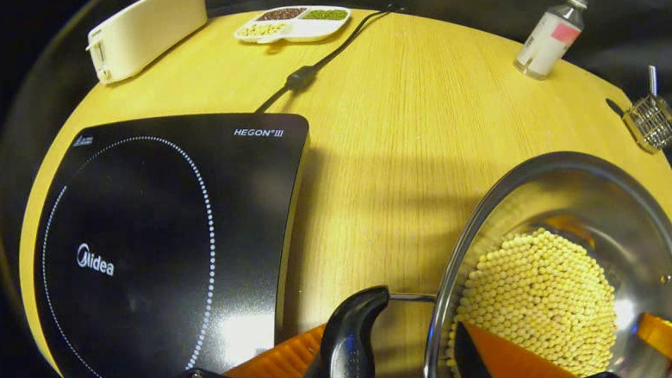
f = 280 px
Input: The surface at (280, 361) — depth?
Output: 0.092 m.
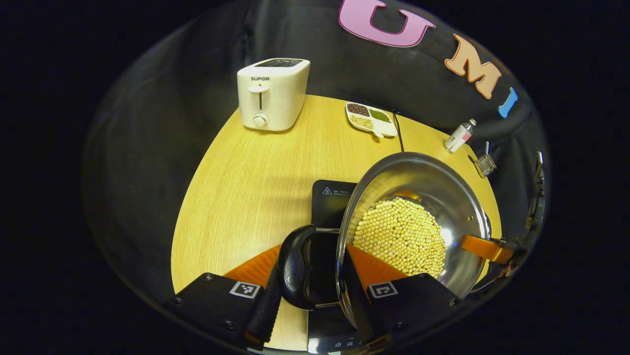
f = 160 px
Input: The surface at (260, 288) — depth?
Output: 0.062 m.
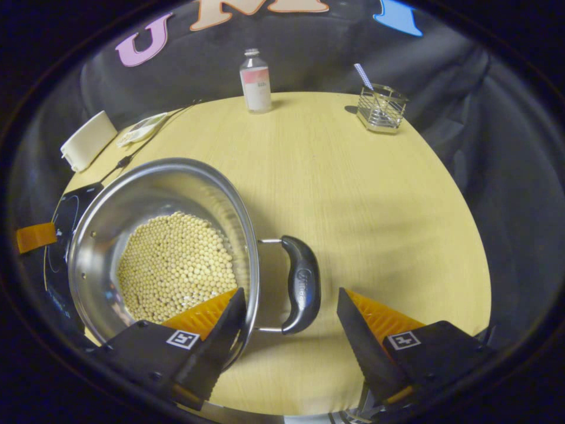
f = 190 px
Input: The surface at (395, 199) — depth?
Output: 0.229 m.
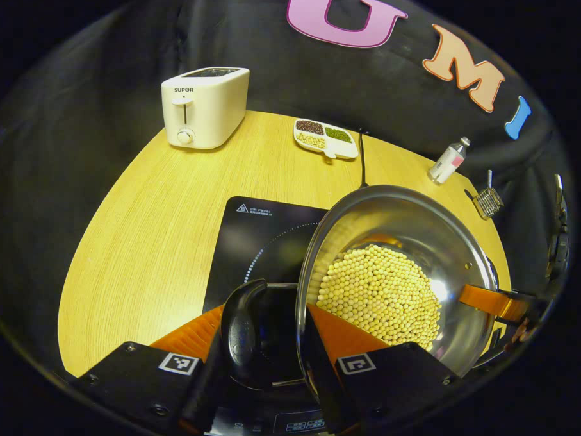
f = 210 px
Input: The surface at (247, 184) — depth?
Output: 0.308 m.
